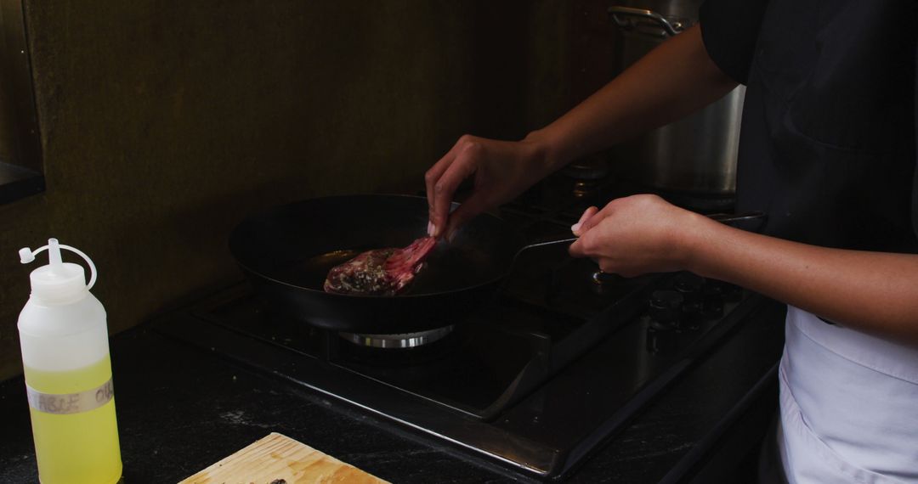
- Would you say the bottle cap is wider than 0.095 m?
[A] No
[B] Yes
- A
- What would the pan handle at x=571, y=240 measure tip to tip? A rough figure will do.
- 0.2 m
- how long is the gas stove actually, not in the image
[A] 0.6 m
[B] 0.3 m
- A
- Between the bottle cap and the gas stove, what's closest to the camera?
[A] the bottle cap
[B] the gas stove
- A
